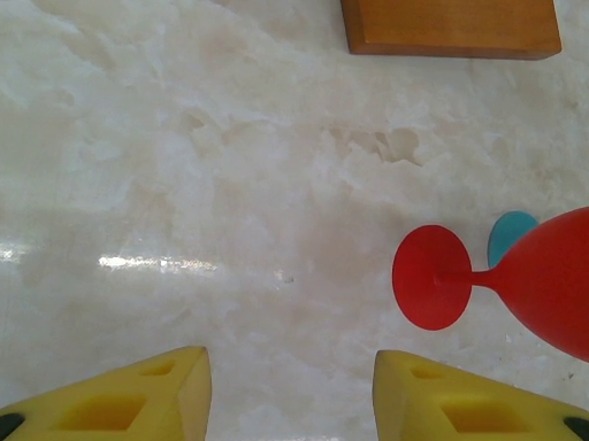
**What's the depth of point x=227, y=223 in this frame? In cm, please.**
approximately 26.3 centimeters

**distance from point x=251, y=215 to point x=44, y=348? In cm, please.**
approximately 12.7 centimeters

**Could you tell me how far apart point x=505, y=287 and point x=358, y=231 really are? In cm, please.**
approximately 9.7 centimeters

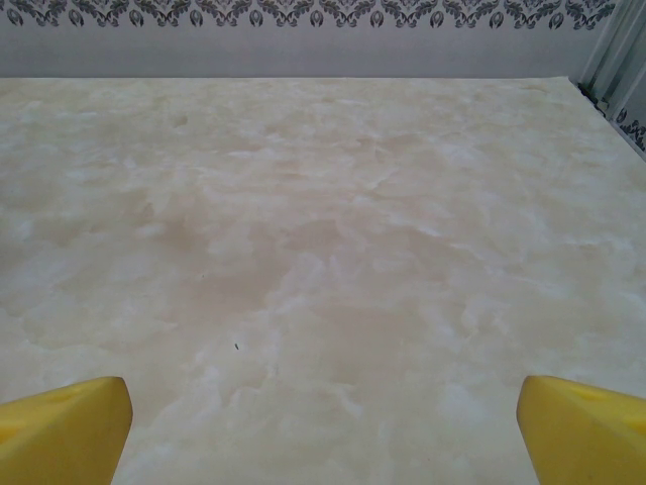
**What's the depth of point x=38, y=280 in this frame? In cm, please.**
approximately 22.2 centimeters

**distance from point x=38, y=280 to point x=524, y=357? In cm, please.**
approximately 26.2 centimeters

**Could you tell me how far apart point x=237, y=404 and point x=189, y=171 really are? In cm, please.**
approximately 18.0 centimeters

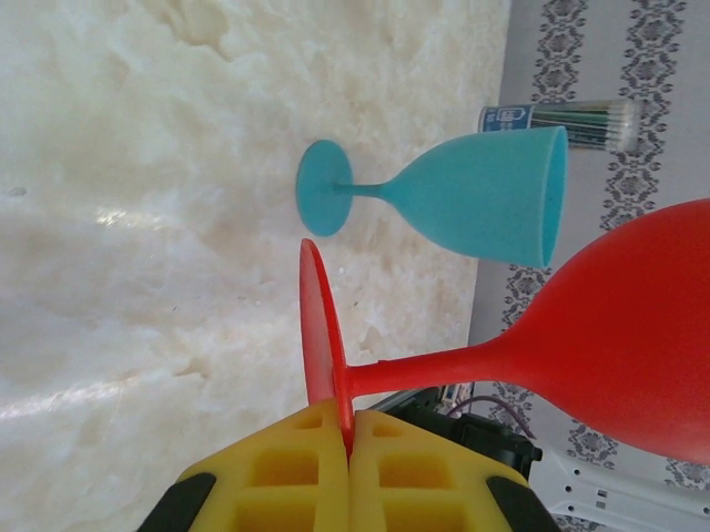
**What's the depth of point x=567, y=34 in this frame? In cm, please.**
approximately 72.6 centimeters

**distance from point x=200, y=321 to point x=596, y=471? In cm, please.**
approximately 40.3 centimeters

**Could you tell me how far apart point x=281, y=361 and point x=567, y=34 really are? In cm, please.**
approximately 74.3 centimeters

